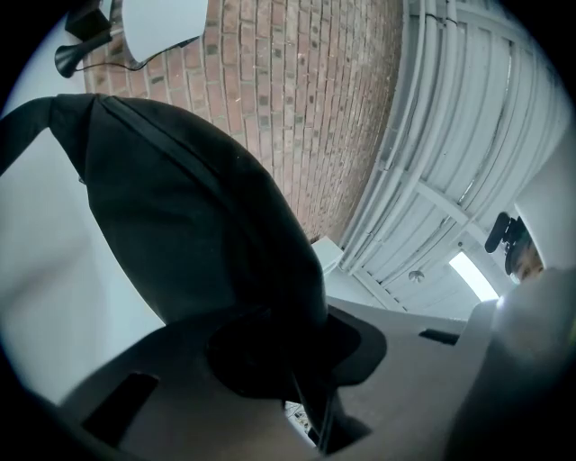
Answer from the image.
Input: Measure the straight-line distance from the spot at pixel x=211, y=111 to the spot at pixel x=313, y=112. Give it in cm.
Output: 47 cm
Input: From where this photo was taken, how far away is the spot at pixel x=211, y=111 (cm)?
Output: 34 cm
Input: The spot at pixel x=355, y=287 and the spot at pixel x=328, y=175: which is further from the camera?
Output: The spot at pixel x=355, y=287
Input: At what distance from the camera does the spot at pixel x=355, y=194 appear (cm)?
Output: 136 cm
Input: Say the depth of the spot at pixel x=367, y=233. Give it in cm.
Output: 162 cm
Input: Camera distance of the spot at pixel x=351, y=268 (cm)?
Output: 214 cm
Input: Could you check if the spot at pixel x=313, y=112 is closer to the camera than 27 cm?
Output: No
